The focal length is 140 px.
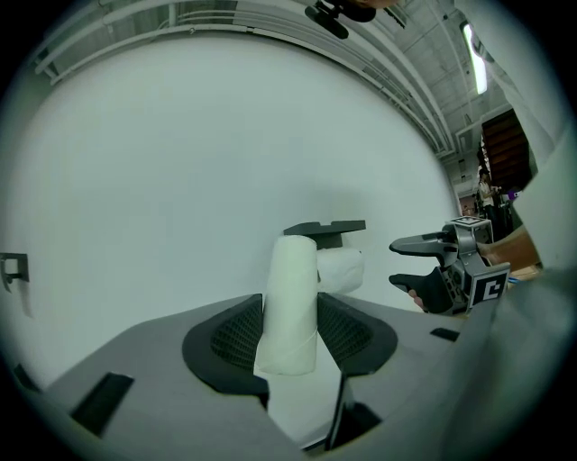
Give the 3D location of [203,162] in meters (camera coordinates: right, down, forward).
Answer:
(-0.197, -0.152, 0.262)

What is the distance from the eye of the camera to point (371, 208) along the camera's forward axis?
0.45 metres

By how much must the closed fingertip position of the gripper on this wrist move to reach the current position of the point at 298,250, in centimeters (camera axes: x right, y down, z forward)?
(0.0, -3.4, 1.0)

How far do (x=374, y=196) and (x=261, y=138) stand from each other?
445 millimetres

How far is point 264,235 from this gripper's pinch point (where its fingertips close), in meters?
0.20

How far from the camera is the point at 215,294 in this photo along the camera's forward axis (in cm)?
24.0

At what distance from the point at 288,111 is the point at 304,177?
271mm

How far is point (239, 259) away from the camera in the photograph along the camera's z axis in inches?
10.52

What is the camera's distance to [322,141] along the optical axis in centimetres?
40.6

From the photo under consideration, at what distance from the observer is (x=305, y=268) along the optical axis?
0.378ft

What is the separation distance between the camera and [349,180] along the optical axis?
1.384 feet

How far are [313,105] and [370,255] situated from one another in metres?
0.62

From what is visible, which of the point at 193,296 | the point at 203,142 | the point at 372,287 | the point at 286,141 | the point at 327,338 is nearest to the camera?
the point at 327,338

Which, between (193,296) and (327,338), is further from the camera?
(193,296)

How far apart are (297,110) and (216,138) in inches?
12.40

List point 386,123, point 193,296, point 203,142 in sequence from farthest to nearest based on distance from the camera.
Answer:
point 386,123
point 203,142
point 193,296

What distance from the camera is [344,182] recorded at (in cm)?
41.2

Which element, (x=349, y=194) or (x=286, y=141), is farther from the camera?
(x=349, y=194)

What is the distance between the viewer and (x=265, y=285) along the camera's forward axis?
0.916ft

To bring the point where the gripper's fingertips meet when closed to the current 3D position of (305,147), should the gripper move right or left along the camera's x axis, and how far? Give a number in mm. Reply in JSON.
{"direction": "right", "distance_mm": 39}

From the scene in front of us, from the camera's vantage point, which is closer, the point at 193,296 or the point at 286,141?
the point at 193,296

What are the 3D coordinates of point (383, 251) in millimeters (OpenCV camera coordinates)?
(354, 86, 451)

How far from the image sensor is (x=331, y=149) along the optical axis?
41.6cm

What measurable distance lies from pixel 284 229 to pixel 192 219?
0.20 meters

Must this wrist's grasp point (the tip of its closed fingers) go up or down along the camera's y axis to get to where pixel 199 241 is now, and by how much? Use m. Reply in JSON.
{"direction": "up", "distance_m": 0.028}

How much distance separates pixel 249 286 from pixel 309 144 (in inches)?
16.89

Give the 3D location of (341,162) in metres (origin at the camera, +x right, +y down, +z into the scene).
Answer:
(0.176, -0.228, 0.423)
